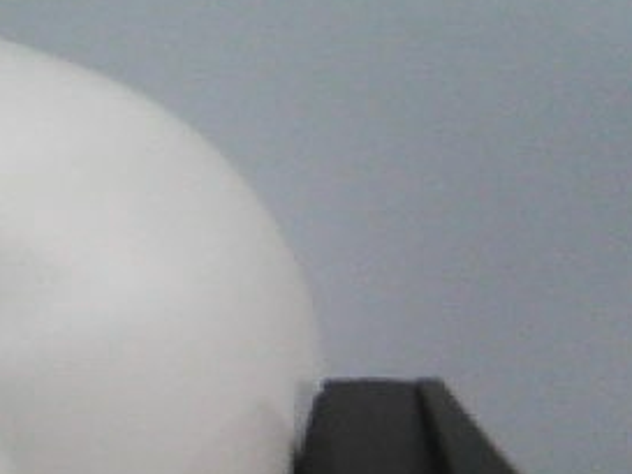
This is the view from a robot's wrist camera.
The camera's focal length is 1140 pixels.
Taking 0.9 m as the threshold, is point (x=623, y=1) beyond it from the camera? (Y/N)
Y
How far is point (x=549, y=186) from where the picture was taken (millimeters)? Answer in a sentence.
Seen from the camera, point (x=549, y=186) lies at a depth of 1298 mm.
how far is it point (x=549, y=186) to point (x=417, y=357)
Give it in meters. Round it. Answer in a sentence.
Measured in 3D, the distance from point (x=549, y=186) to point (x=417, y=357) is 0.26 m.
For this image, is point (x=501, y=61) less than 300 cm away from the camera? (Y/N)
Y
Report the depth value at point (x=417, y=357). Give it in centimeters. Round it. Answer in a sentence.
The camera sees point (x=417, y=357) at a depth of 119 cm.
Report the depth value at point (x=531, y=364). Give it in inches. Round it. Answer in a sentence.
The depth of point (x=531, y=364) is 47 in.
